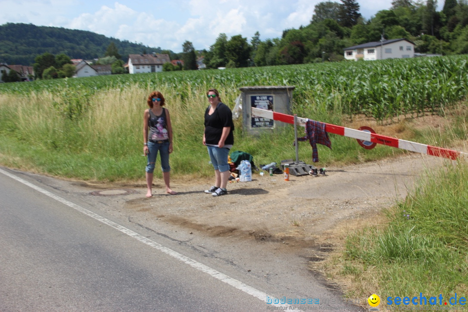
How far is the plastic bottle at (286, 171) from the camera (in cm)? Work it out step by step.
Opposite edges: (286, 164), (287, 181)
Actual size ≈ 33.7 cm
Size in pixels = √((287 − 286)² + (181 − 164)²) = 17 px
Focal length ≈ 460 px
Distance = focal length × actual size ÷ size in pixels = 460 × 33.7 ÷ 17 = 911.9 cm
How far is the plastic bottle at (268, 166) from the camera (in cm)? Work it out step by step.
Opposite edges: (261, 168), (276, 164)
Actual size ≈ 34.7 cm
Size in pixels = √((276 − 261)² + (168 − 164)²) = 16 px
Distance = focal length × actual size ÷ size in pixels = 460 × 34.7 ÷ 16 = 997.6 cm
